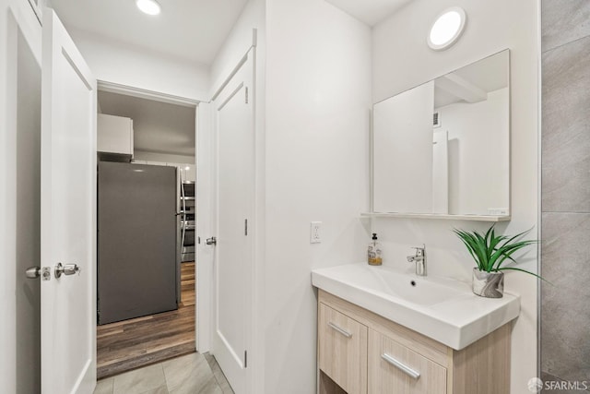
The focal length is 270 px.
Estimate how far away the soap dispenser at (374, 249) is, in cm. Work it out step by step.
Edges: (374, 232), (374, 265)
Physical size ≈ 20.2 cm
Size in pixels = 265 - 232 = 33 px
Distance = focal length × physical size / size in pixels = 270 × 20.2 / 33 = 165.3 cm
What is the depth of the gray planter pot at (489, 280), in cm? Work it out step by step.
Edges: (471, 282), (503, 282)
Physical size ≈ 12.9 cm
Size in pixels = 503 - 471 = 32 px
Distance = focal length × physical size / size in pixels = 270 × 12.9 / 32 = 108.8 cm
